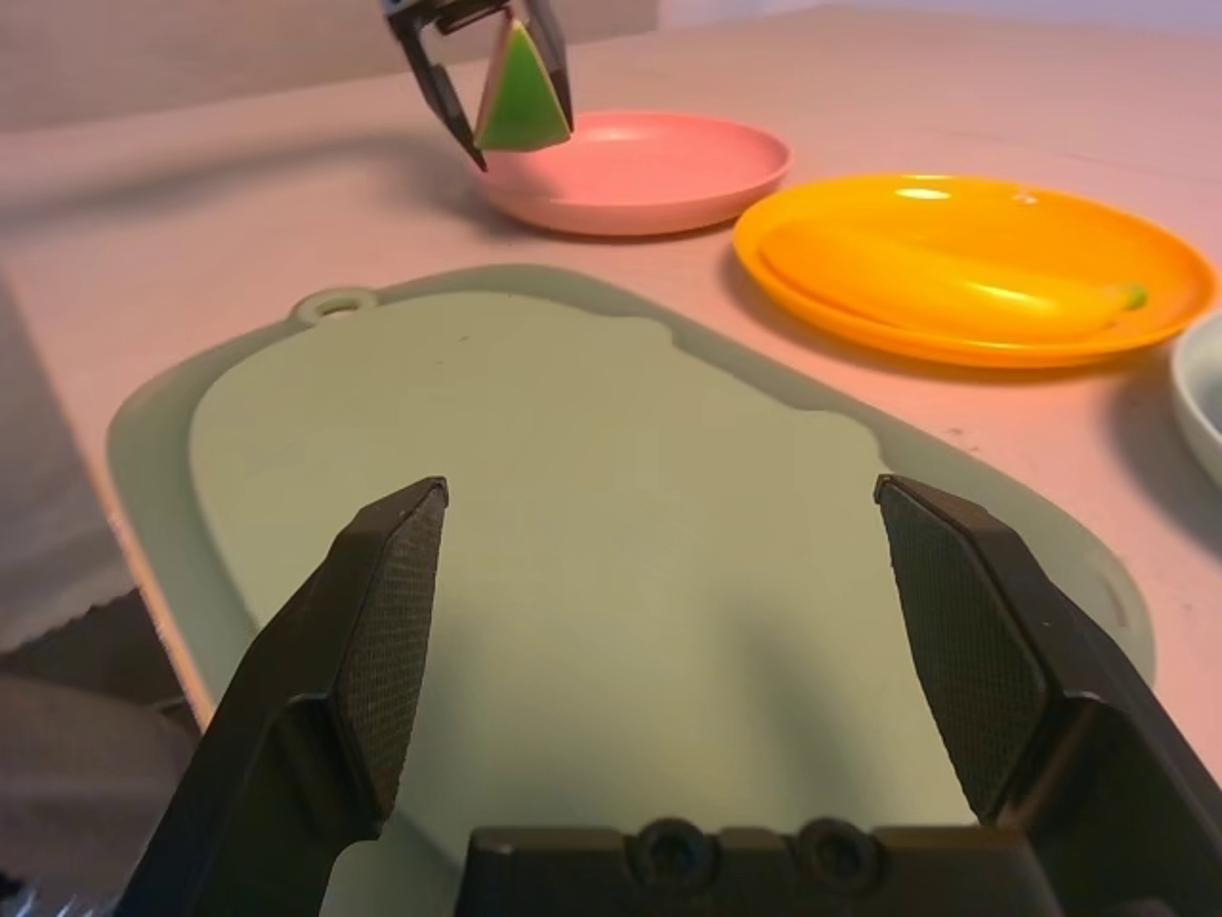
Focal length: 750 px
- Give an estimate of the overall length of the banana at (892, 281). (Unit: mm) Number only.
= 135
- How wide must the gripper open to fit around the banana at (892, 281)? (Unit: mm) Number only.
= 29
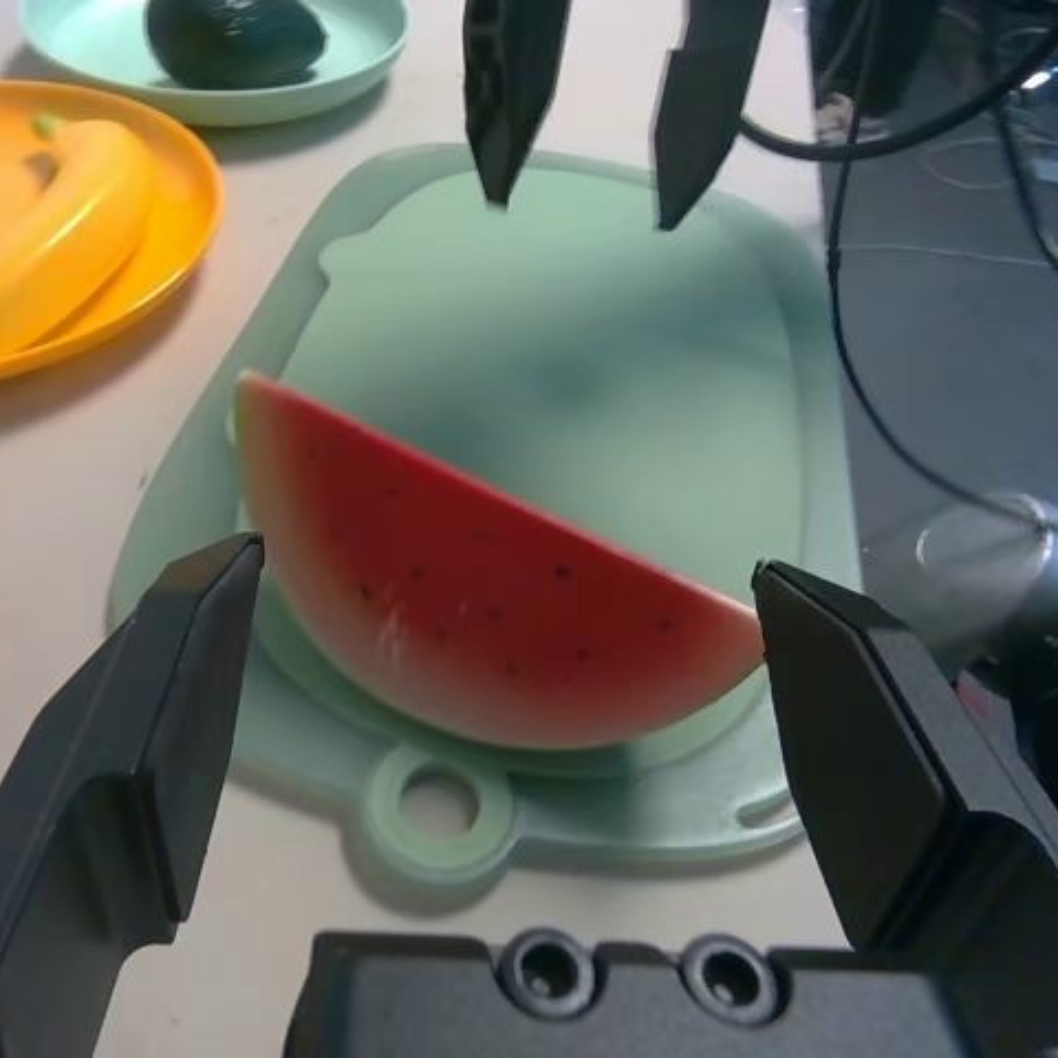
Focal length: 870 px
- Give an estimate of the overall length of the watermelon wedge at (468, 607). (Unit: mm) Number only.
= 113
